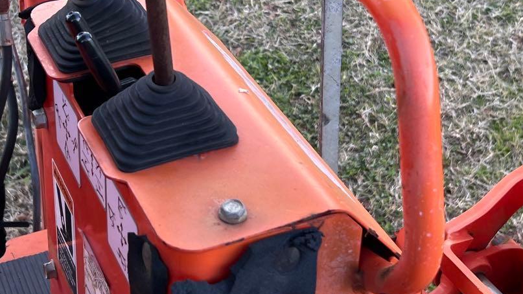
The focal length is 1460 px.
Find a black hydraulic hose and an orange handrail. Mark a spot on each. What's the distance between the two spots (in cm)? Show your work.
Black hydraulic hose: at (28, 138), depth ≈ 166.4 cm
Orange handrail: at (382, 12), depth ≈ 98.4 cm
Difference across the image ≈ 35.5 cm
Depth difference = 166.4 - 98.4 = 68.0 cm
Total distance = √(difference across the image² + depth difference²) = √(35.5² + 68.0²) = 76.7 cm
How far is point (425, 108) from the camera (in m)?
0.989
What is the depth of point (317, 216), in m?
1.031
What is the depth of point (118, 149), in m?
1.067
